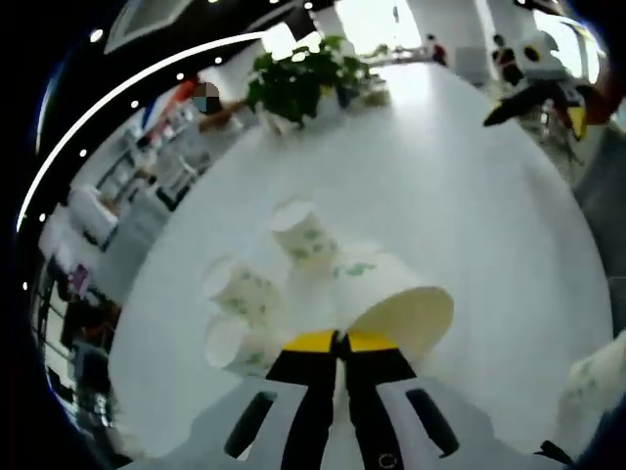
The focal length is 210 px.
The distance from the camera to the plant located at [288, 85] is 17.1 inches.
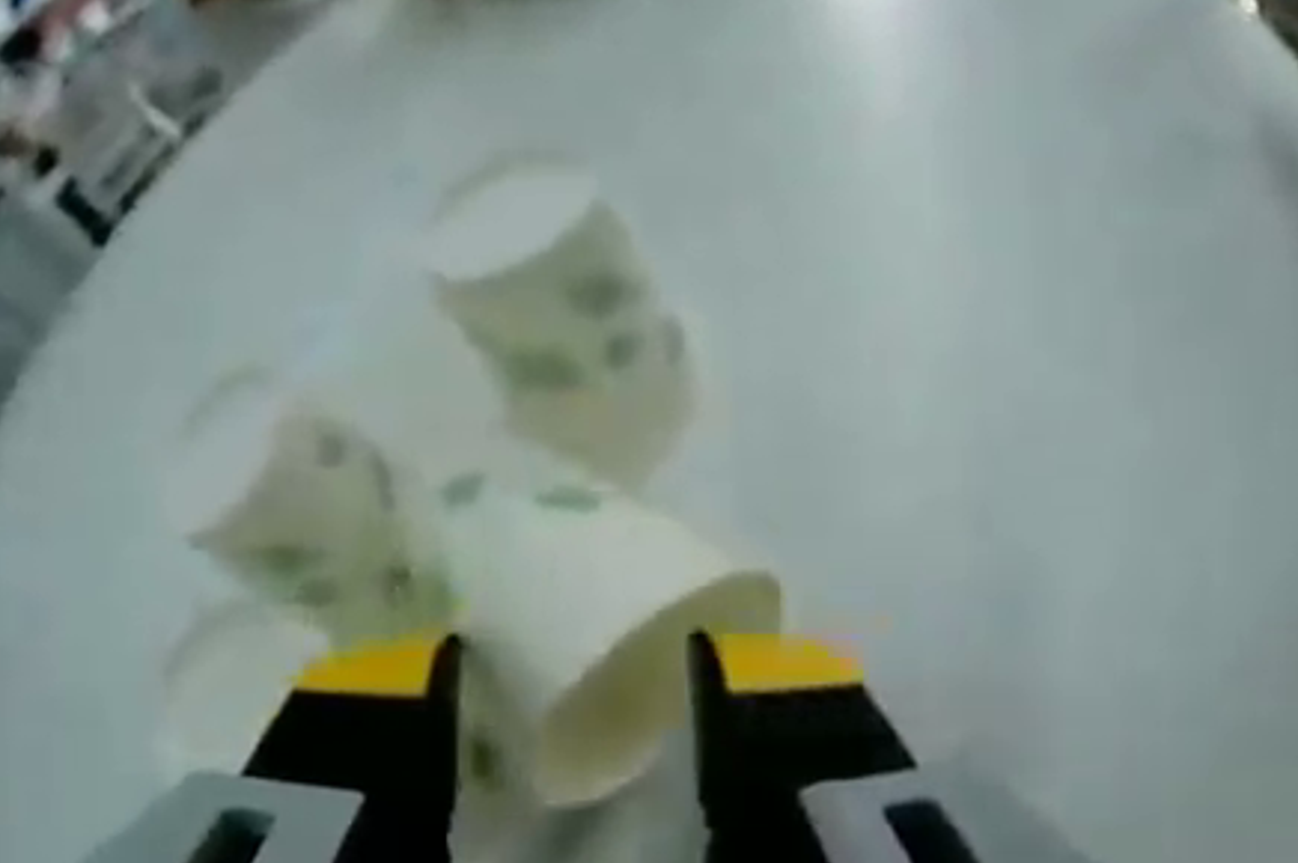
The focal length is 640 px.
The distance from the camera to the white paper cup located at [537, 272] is 5.8 inches.
